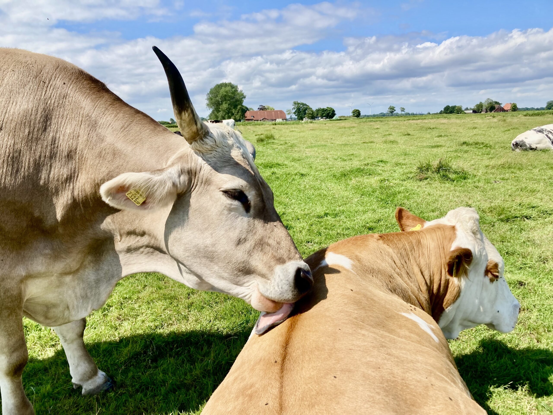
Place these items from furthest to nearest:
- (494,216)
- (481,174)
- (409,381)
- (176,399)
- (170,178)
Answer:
1. (481,174)
2. (494,216)
3. (176,399)
4. (170,178)
5. (409,381)

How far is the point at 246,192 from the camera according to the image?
2.67 metres

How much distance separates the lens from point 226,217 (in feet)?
8.73

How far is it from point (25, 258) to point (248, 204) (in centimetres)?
157

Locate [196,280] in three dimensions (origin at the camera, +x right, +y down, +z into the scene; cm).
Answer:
(-60, 54, 291)

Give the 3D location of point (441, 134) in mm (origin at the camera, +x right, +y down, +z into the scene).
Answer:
(9140, -4045, 21625)

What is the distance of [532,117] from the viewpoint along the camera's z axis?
3459cm

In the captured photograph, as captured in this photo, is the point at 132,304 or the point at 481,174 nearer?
the point at 132,304

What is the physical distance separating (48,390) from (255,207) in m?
2.65

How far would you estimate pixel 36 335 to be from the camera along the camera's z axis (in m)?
4.35

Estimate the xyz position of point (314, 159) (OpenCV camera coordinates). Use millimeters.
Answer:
(1387, -1743, 14258)

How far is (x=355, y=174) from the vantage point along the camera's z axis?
1111 centimetres

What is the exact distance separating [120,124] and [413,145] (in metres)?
16.3

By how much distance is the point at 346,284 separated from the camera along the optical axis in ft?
8.68

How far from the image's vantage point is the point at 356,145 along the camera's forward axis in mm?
18703

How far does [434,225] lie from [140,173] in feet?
8.50

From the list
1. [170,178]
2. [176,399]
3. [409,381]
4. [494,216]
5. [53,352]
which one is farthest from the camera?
[494,216]

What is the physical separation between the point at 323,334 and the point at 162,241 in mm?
1421

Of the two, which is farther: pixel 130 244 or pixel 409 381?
pixel 130 244

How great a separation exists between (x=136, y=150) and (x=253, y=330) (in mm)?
1537

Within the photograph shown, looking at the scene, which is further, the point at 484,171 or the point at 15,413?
the point at 484,171

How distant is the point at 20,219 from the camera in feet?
8.61

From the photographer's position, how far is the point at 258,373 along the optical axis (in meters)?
1.87
